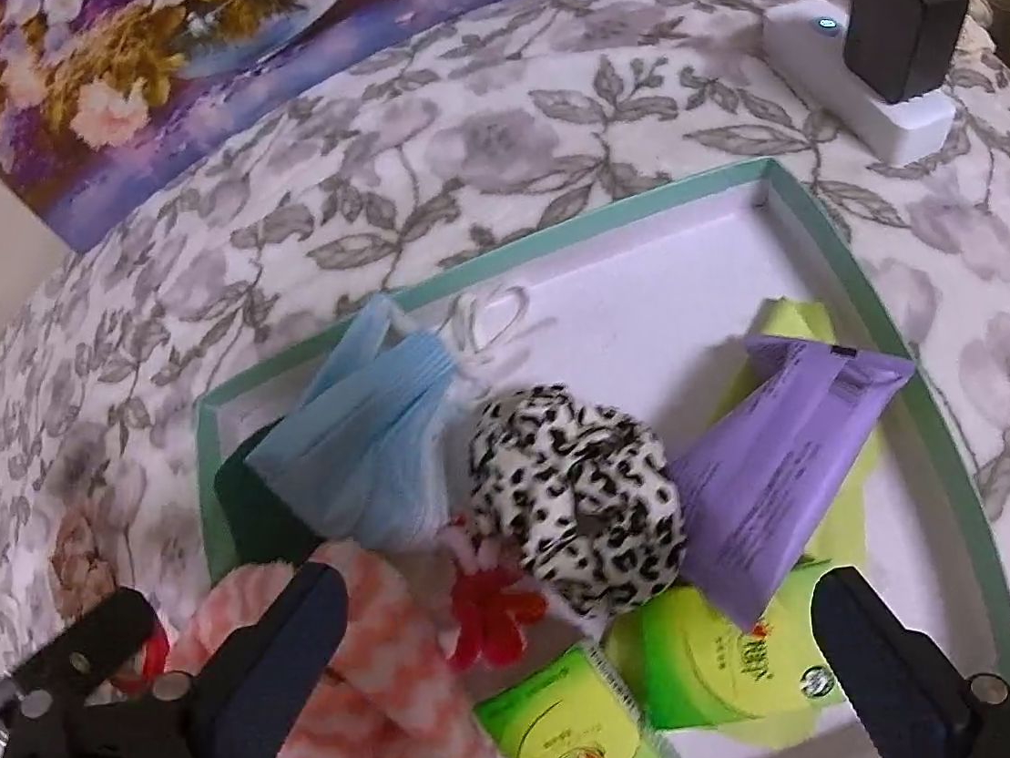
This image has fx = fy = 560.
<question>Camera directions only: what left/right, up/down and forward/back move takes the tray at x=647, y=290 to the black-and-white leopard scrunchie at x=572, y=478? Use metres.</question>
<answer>0.031m to the left, 0.068m down, 0.068m back</answer>
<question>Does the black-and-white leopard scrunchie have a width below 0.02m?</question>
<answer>no</answer>
